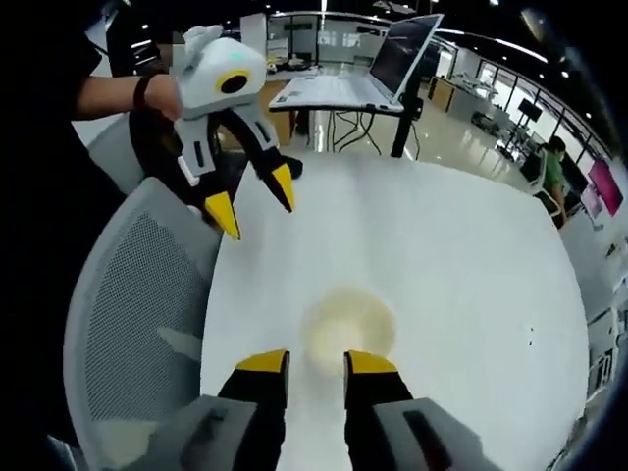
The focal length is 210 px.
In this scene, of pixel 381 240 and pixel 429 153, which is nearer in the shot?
pixel 381 240

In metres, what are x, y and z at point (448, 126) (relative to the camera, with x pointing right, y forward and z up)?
(2.260, 2.453, 2.085)

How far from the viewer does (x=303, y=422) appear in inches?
7.44

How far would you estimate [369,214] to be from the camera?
0.361m

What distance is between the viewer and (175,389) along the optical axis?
246mm

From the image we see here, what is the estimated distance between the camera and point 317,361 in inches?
9.21

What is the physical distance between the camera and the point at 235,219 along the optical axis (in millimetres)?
180

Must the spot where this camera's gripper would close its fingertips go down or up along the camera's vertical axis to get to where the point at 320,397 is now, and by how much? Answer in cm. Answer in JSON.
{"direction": "down", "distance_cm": 12.9}

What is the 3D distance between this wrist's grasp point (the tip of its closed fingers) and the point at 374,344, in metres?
0.152

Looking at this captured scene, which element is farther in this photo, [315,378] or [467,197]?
[467,197]

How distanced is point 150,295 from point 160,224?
10.3 cm

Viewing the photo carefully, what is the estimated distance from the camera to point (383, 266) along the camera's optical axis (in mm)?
306

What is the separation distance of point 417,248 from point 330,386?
10.13 inches

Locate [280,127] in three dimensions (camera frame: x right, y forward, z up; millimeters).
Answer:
(-304, 1571, 1084)

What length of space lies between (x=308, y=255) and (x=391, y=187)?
0.238 m

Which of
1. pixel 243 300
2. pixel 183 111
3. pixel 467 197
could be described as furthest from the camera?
pixel 467 197

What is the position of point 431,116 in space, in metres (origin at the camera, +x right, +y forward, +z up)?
(2.017, 2.586, 2.313)

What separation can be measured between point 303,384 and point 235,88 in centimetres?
32.5

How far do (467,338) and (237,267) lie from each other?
0.383 m

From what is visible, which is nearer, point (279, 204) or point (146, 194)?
point (146, 194)

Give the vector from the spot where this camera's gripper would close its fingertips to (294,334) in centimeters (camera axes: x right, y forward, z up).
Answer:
(-3.7, 12.5, -5.5)

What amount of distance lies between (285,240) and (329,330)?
0.509 ft

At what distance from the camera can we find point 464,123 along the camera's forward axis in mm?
2762

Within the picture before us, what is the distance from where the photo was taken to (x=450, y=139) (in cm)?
214.8

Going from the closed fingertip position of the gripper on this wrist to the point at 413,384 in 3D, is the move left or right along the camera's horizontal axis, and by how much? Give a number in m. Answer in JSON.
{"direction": "right", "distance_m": 0.122}

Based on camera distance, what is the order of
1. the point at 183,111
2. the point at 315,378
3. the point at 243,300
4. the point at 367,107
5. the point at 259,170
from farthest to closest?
the point at 367,107, the point at 243,300, the point at 315,378, the point at 259,170, the point at 183,111

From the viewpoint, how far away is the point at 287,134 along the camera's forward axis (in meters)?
1.657
